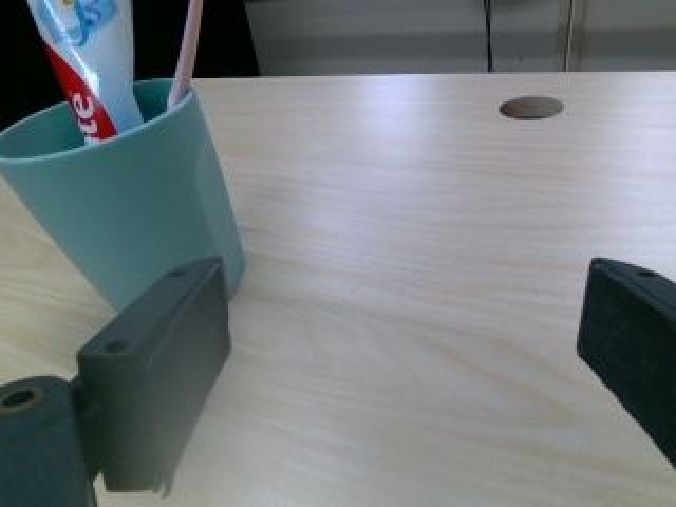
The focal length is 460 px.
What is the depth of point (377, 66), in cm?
149.2
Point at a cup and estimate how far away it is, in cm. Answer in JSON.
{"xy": [125, 197], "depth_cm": 18.2}
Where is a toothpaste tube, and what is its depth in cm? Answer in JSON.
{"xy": [85, 26], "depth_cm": 18.9}
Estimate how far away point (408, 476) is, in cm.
15.5
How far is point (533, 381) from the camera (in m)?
0.175
